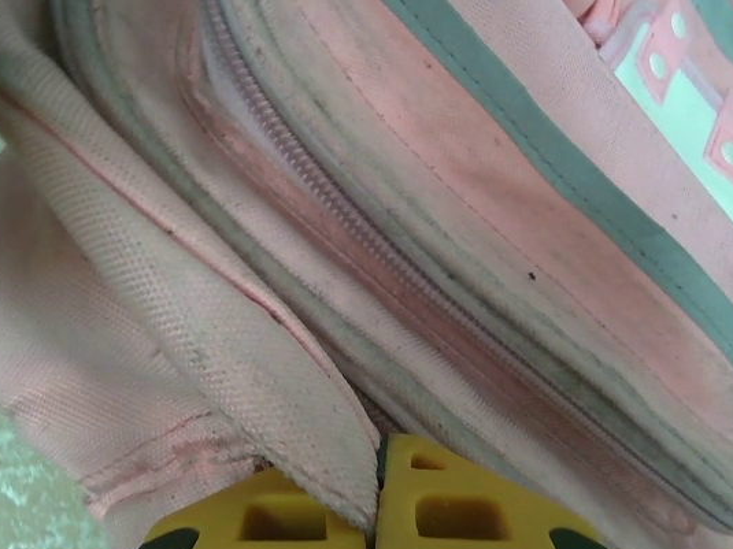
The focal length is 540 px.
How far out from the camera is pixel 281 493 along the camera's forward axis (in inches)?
2.85

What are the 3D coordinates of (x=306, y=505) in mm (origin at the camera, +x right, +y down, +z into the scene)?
(-8, 31, 72)

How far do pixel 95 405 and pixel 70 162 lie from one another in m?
0.043

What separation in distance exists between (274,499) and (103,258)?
0.136 ft

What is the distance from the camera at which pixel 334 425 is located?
0.255 feet

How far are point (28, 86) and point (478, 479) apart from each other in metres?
0.087

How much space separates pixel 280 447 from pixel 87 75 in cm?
7.0

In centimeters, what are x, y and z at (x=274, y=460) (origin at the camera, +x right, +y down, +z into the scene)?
(-1.2, 2.5, 7.2)

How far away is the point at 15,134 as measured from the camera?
8.0cm

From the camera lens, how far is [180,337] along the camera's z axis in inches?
2.95

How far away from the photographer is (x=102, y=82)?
91mm

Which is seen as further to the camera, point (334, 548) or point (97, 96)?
point (97, 96)

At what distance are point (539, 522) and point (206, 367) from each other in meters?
0.047

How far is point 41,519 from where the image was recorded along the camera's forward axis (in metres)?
0.210

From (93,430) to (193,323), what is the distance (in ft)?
0.121

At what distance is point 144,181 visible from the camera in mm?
81

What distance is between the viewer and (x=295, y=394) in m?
0.077

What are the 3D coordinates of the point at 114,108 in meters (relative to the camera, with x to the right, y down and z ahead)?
(-0.043, -0.028, 0.091)

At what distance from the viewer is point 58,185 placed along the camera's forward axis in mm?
79
